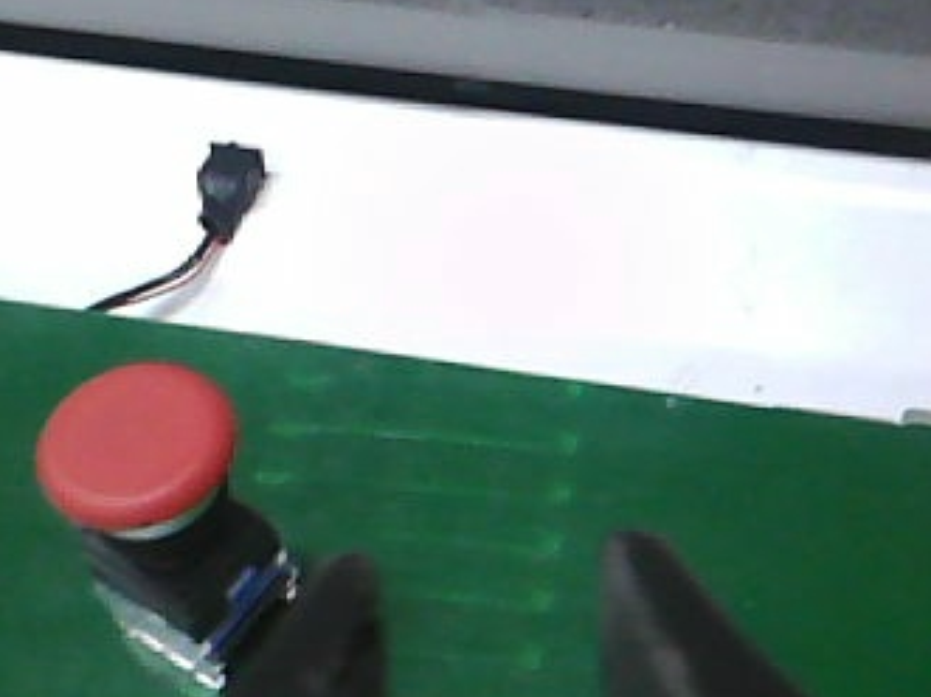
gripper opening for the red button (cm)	3.7
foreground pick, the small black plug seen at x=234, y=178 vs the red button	red button
